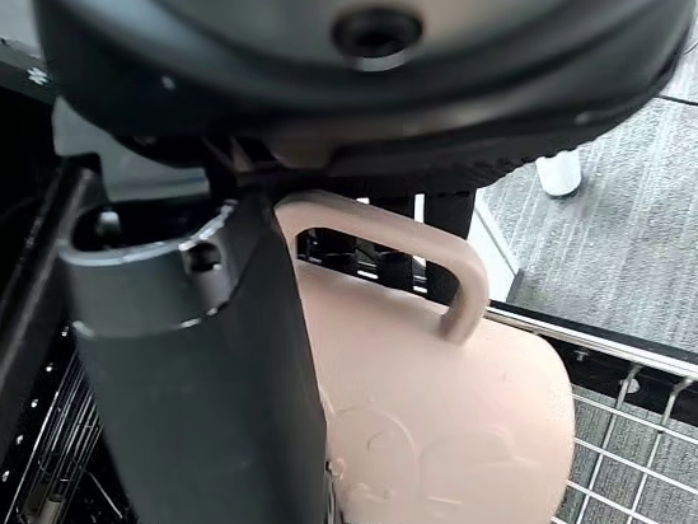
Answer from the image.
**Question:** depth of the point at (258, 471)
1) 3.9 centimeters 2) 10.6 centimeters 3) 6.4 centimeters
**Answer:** 3)

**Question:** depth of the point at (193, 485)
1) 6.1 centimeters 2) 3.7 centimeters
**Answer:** 1)

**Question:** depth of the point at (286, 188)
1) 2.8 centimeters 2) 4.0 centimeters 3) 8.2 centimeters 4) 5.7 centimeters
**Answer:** 3)

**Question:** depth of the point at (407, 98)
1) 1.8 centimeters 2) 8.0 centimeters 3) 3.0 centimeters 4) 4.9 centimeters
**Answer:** 4)

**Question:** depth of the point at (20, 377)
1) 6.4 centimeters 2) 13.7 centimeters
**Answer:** 2)

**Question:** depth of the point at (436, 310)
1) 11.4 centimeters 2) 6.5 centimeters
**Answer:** 1)

